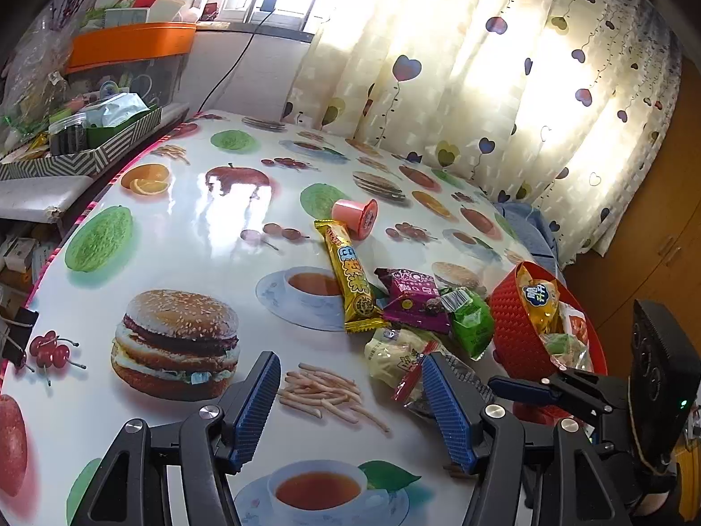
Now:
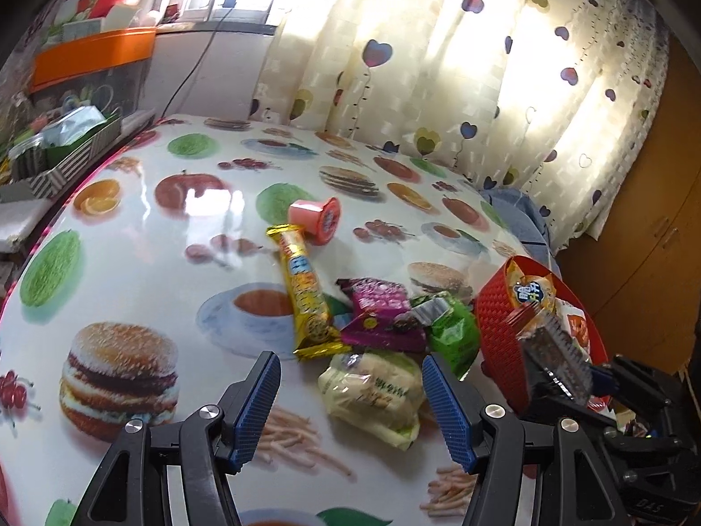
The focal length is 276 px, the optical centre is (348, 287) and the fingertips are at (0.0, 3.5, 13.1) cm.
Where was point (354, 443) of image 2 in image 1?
[392, 404]
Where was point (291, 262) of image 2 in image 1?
[340, 251]
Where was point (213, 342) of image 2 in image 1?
[272, 313]
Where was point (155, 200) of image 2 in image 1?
[205, 188]
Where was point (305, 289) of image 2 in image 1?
[353, 273]
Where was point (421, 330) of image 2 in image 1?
[446, 315]
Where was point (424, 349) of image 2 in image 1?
[448, 331]
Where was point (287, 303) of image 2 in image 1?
[335, 285]
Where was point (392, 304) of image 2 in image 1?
[424, 290]
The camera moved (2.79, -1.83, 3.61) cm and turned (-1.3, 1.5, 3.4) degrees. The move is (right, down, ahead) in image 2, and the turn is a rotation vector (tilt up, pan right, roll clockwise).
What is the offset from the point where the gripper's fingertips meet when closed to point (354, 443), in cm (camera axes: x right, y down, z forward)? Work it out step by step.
Match in image 1: (392, 404)
Lens distortion: too large to triangulate
Depth by eye: about 15.5 cm
Right of the camera: about 0.4 cm
Down from the camera: about 9.9 cm
From the fingertips = (right, down, depth) - fingertips = (0.4, 9.9, 15.5) - (0.0, 3.5, 13.1) = (0.4, 6.4, 2.4) cm
Is that point where the fingertips would close? no
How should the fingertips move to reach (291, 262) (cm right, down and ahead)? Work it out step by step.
Match in image 1: (340, 251)
Lens distortion: small
Without the rotation = (340, 251) rotated by (1.3, -1.5, -3.4) degrees = (330, 245)
Parallax in x = 330 - 291 = 39 px
Pixels from centre = 330 - 348 = -18 px
Depth = (focal length * move right - pixels from centre * move ahead) / parallax = (276 * 2.79 - (-18) * 3.61) / 39 = (770.04 - (-64.98)) / 39 = 835.02 / 39 = 21.4 cm
Right of the camera = (x - centre x) * depth / focal length = (291 - 348) * 21.4 / 276 = -4.4 cm
Down from the camera = (y - centre y) * depth / focal length = (262 - 287) * 21.4 / 276 = -1.9 cm
From the fingertips = (right, down, depth) - fingertips = (-4.4, -1.9, 21.4) - (0.0, 3.5, 13.1) = (-4.4, -5.4, 8.3) cm
Is that point where the fingertips would close? no
